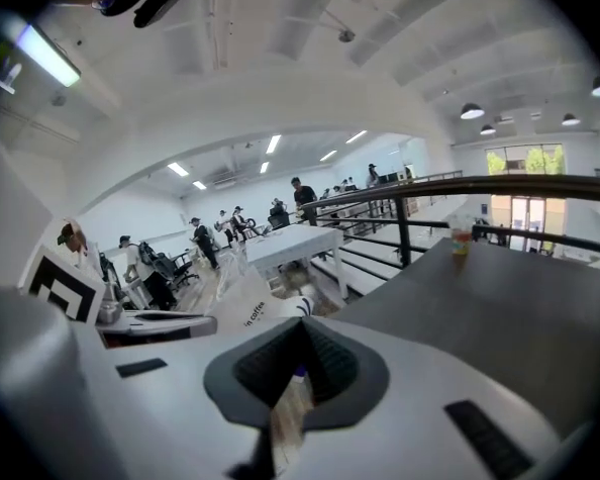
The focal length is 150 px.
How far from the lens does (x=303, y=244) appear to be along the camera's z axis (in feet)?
4.118

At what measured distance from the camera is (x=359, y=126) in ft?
8.168

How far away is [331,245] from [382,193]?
606 mm

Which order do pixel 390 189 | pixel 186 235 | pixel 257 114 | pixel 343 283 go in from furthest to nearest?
1. pixel 186 235
2. pixel 257 114
3. pixel 343 283
4. pixel 390 189

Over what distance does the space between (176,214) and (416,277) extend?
7195 millimetres

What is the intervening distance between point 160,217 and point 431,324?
619.9 centimetres

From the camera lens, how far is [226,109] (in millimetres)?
1653

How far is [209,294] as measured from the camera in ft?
8.280

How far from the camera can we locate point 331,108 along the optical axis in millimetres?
2240

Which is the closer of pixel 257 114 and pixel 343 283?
pixel 343 283

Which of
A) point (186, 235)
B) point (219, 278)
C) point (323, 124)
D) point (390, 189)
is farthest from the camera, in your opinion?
point (186, 235)

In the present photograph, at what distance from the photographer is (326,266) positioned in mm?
2231

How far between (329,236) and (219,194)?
609.2 centimetres

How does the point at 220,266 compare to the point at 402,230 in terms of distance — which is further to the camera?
the point at 220,266

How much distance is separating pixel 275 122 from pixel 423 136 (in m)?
4.456

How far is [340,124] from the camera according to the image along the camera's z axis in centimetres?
233.1

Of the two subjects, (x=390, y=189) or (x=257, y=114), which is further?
(x=257, y=114)

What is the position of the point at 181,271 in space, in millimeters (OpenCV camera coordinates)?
(-3113, 802, 3417)

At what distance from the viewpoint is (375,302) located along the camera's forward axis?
1.265ft

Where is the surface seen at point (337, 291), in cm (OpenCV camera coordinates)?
(44.4, 60.5, 171.8)

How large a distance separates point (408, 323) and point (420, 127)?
5.619 metres

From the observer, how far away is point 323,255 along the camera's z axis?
2.400 metres

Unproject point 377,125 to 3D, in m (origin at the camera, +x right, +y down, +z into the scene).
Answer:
(1.643, -2.466, 2.664)
